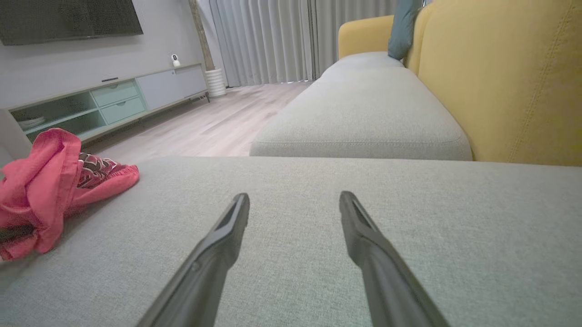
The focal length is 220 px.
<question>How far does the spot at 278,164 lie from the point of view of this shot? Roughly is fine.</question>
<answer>About 40 cm.</answer>
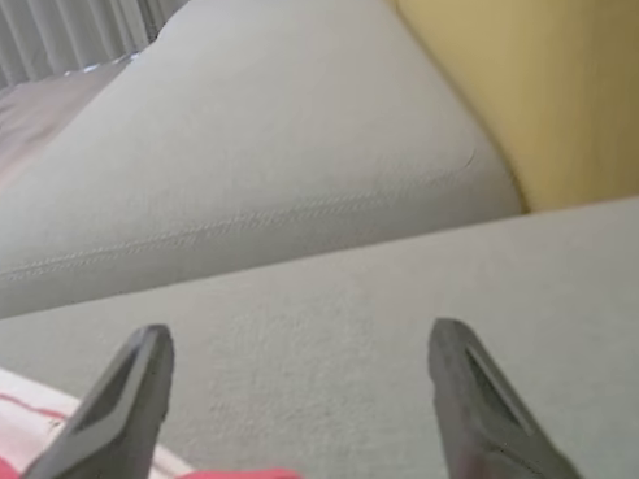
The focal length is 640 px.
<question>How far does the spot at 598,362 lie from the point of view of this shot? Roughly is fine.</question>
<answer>About 24 cm.</answer>
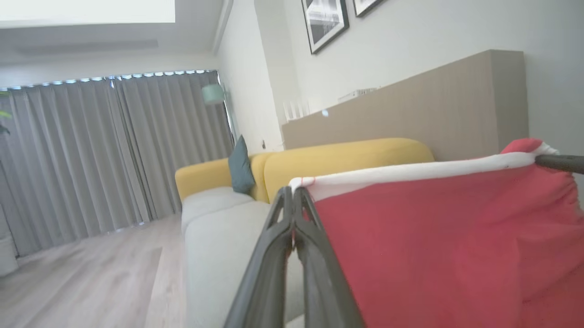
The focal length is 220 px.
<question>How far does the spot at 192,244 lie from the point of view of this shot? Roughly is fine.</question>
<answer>About 108 cm.</answer>
